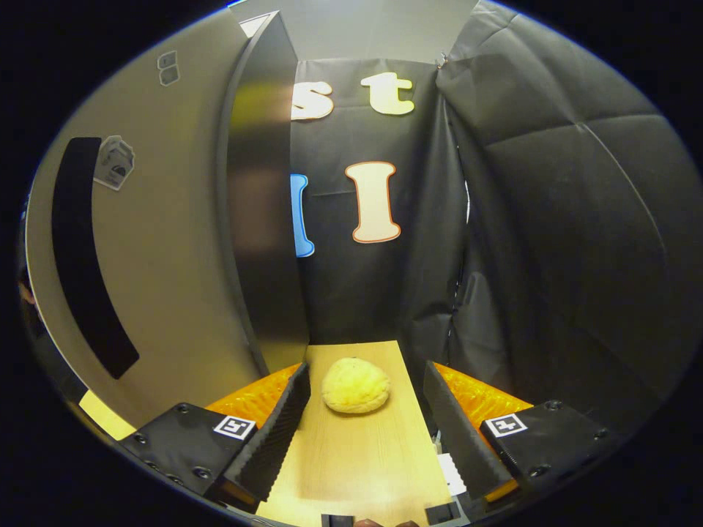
Q: I'd like to know which is nearer the camera: pixel (321, 178) or pixel (205, 274). Reply in plain English.
A: Between pixel (205, 274) and pixel (321, 178), the nearer to the camera turns out to be pixel (205, 274).
Q: depth from camera for pixel (362, 288)
Reply in plain English.
A: Pixel (362, 288) lies at roughly 72.6cm from the camera.
Q: How far into the scene is pixel (445, 206), counting from the camera? Reply in plain English.
A: In camera coordinates, pixel (445, 206) has a depth of 68.0cm.
Q: Compute the depth difference, pixel (444, 141) minus pixel (512, 194). Reply in plain English.
A: Seen from the camera, pixel (444, 141) lies further off than pixel (512, 194) by about 25.0cm.
